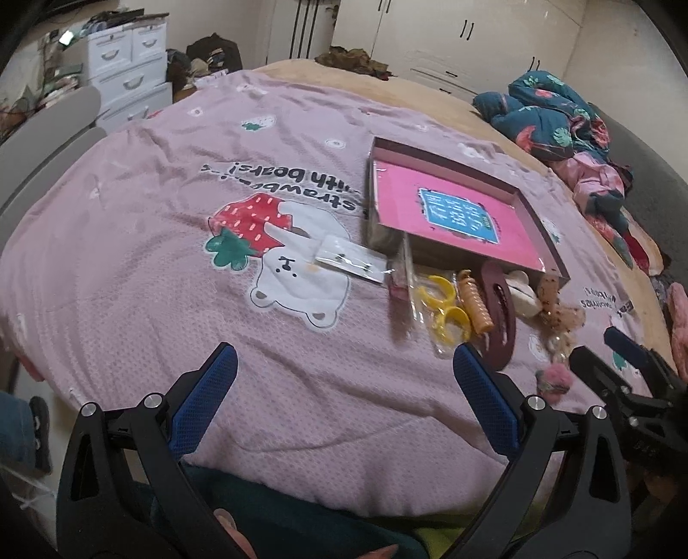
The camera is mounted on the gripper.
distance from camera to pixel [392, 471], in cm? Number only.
14.7

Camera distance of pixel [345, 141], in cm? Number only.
41.2

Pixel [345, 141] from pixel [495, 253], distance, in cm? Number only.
29.9

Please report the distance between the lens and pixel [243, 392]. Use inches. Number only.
6.1

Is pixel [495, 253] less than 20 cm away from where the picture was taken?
no

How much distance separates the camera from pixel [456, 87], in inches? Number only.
77.2

